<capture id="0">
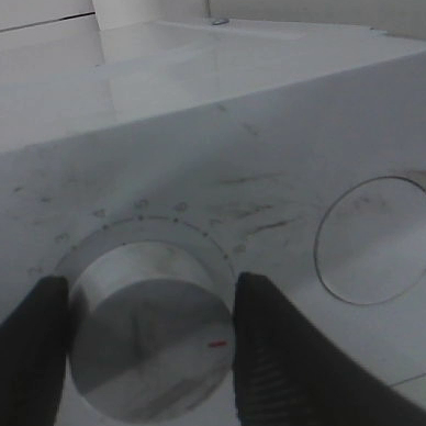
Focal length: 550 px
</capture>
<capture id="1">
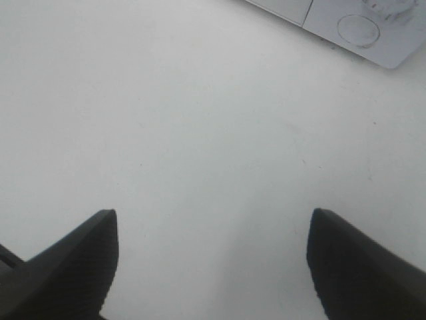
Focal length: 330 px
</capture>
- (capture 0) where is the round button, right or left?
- Right.
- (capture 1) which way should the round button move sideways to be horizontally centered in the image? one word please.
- Left.
